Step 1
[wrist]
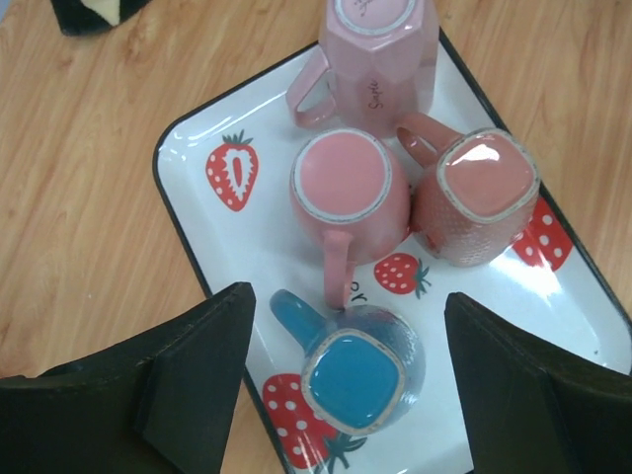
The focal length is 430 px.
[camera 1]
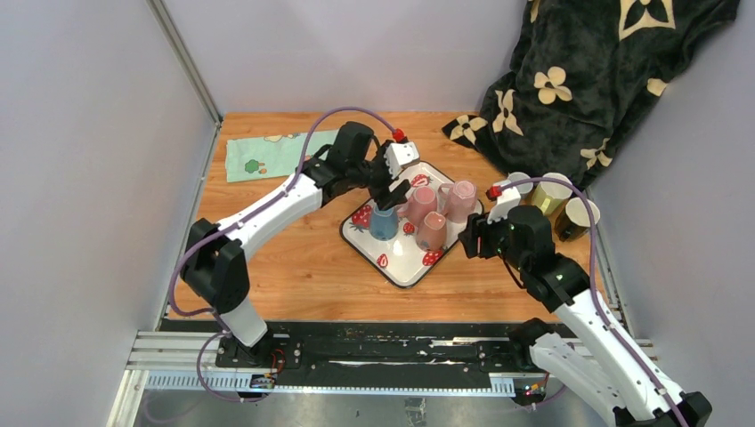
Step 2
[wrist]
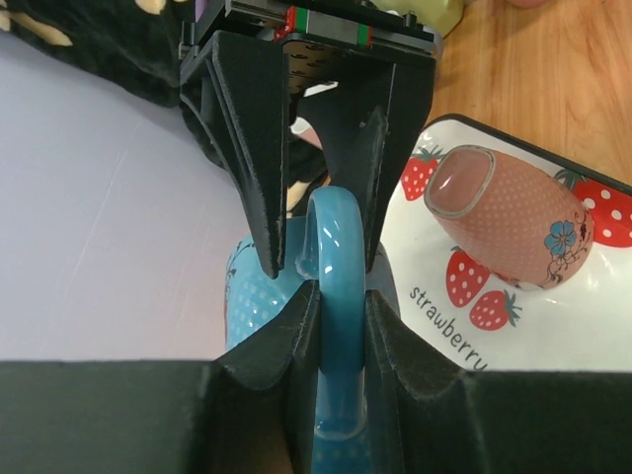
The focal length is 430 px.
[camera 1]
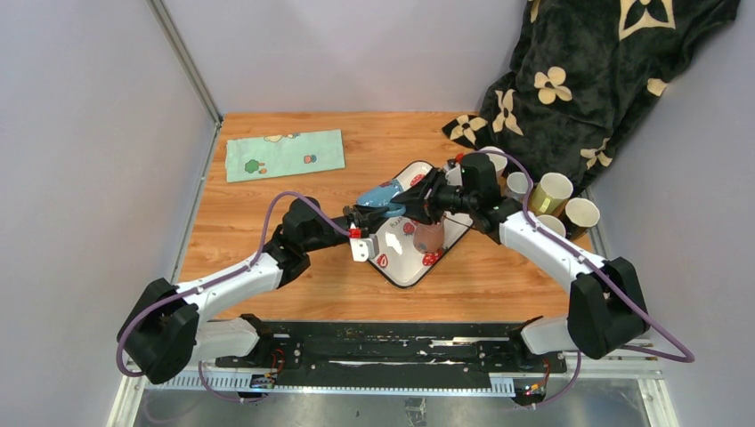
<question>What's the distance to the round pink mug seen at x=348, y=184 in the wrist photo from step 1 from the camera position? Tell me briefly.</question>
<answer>Around 9.4 inches.</answer>
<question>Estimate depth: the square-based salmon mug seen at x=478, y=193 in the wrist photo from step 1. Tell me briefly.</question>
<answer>Maybe 8.9 inches.</answer>
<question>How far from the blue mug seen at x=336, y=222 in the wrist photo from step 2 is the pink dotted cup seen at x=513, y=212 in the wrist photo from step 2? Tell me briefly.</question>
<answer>It comes to 6.3 inches.</answer>
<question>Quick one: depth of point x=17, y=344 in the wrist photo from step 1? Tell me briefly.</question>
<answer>I'd say 15.1 inches.</answer>
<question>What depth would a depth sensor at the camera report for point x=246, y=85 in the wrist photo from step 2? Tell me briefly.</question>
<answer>It's 5.4 inches away.</answer>
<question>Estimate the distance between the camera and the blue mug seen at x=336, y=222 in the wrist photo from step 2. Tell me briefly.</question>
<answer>Estimated at 5.3 inches.</answer>
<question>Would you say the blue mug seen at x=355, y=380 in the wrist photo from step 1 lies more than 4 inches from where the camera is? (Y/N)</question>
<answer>Y</answer>
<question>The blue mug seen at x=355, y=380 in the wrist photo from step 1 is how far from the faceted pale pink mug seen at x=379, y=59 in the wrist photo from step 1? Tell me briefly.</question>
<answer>My estimate is 7.2 inches.</answer>
